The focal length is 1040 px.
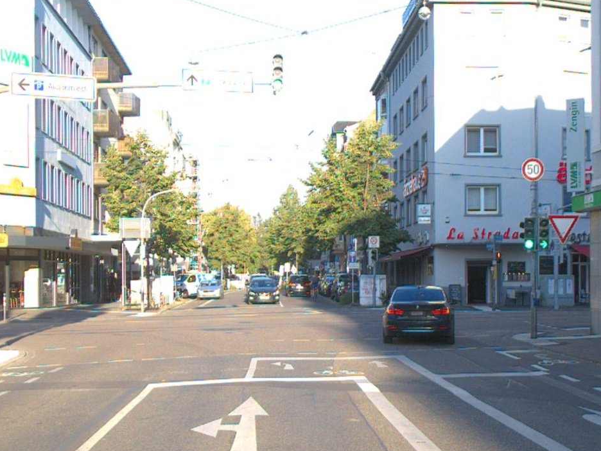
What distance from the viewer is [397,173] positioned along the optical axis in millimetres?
75092

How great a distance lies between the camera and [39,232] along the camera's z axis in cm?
4772

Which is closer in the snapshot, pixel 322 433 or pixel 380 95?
pixel 322 433

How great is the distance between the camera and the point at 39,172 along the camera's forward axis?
48.1 metres

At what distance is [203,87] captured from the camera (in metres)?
23.7

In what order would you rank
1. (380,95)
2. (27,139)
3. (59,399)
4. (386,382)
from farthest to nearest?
1. (380,95)
2. (27,139)
3. (386,382)
4. (59,399)

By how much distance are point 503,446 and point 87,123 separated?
54.7 meters

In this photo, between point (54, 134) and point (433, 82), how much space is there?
20555 millimetres

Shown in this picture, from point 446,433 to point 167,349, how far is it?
504 inches

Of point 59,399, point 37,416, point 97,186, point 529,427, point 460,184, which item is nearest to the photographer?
point 529,427

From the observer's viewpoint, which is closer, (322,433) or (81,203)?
(322,433)

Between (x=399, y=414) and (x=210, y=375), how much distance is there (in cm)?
498

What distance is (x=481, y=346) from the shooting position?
2348 centimetres

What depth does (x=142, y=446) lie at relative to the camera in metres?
9.67

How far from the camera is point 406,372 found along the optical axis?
697 inches

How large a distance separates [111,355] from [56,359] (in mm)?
1098

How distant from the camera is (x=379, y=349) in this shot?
75.0ft

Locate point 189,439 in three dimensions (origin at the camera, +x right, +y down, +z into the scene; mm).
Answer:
(-1071, 1969, 9953)

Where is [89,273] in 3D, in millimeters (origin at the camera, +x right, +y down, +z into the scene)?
(-12651, 2751, 62181)

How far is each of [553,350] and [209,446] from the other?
562 inches

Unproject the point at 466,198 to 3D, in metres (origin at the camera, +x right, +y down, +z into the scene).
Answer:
(9.11, -1.42, 57.05)

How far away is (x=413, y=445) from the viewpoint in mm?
9695

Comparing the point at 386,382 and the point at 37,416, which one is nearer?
the point at 37,416
